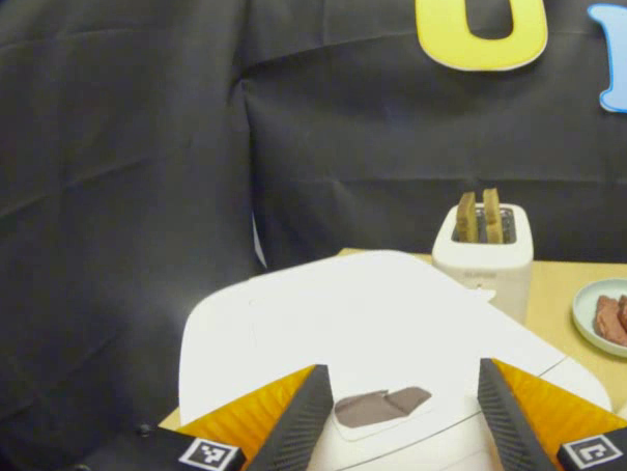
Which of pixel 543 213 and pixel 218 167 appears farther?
pixel 218 167

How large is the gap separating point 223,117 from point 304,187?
346mm

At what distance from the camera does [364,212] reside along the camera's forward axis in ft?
2.808

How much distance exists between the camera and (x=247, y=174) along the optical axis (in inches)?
39.65

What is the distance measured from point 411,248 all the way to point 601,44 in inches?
29.49

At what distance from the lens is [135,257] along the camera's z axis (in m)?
0.752

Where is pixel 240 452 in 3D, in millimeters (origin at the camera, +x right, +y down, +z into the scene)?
(-27, 72, 77)

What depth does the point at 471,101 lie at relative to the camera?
1.996 ft

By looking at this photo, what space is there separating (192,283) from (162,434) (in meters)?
0.864

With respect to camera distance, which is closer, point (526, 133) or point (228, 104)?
point (526, 133)

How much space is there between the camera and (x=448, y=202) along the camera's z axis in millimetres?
732

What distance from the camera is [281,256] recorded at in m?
1.094

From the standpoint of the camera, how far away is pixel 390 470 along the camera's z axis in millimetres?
108

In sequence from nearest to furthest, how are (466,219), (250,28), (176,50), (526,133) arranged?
(466,219)
(526,133)
(176,50)
(250,28)

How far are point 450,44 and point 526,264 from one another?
1.893 feet

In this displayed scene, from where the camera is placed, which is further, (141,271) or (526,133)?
(141,271)

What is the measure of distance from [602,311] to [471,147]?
484mm

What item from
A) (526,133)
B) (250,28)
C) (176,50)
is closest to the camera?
(526,133)

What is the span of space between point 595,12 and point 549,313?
734 millimetres

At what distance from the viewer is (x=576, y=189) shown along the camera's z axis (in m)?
0.545

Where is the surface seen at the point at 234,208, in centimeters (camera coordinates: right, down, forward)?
(-24.3, -9.1, 98.6)

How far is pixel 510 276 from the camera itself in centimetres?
35.0

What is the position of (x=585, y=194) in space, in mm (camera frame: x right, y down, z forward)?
(582, -102, 536)
